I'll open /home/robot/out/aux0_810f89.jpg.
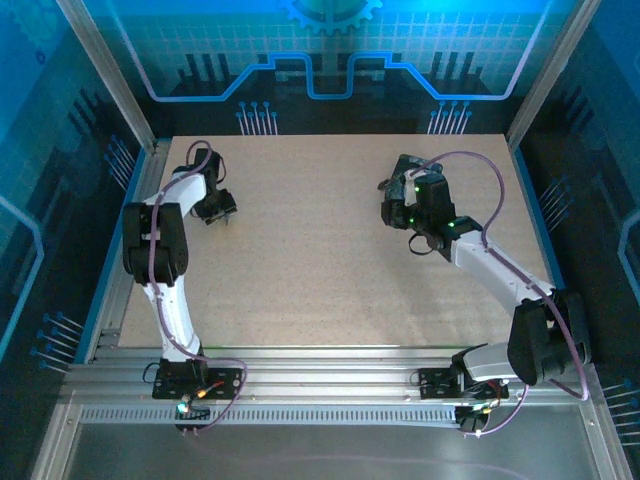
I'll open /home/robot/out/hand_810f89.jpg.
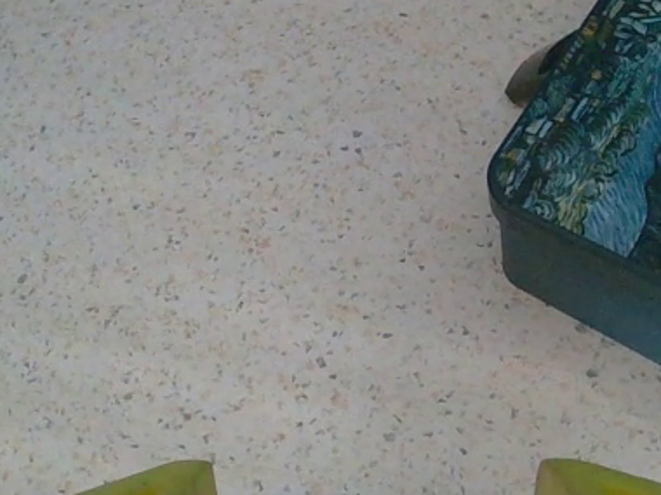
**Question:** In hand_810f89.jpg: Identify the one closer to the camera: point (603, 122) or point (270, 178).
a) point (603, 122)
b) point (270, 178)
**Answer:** a

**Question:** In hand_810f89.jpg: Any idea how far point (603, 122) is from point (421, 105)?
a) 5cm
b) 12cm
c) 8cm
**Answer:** b

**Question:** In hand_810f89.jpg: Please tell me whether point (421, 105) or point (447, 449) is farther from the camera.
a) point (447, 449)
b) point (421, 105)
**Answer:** b

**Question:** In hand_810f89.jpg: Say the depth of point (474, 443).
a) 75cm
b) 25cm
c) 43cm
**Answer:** b

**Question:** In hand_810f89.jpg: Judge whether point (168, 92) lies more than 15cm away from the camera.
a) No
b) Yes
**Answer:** b

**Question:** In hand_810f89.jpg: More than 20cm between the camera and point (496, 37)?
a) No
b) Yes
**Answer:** b

